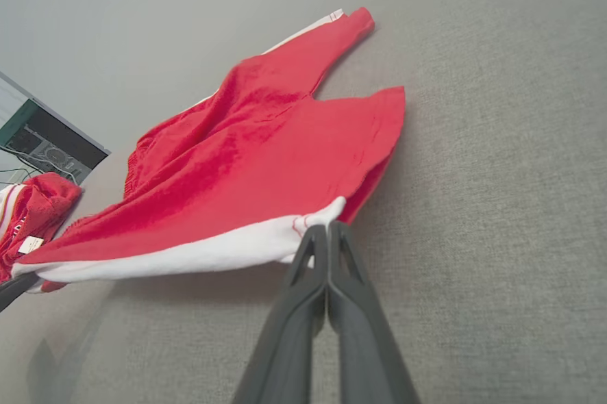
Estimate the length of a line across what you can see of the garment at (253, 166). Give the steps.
Real size ≈ 25.9 cm
Opposite edges: (64, 281), (368, 97)
Size in the image = sqrt((368 - 64)^2 + (281 - 97)^2) = 355 px
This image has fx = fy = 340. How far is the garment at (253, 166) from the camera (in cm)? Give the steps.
Depth = focal length * real size / size in the image = 340 * 25.9 / 355 = 24.8 cm
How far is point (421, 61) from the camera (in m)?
0.246
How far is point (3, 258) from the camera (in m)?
0.474
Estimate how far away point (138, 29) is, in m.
0.742
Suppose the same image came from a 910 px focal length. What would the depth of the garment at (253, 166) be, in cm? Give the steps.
Depth = focal length * real size / size in the image = 910 * 25.9 / 355 = 66.4 cm
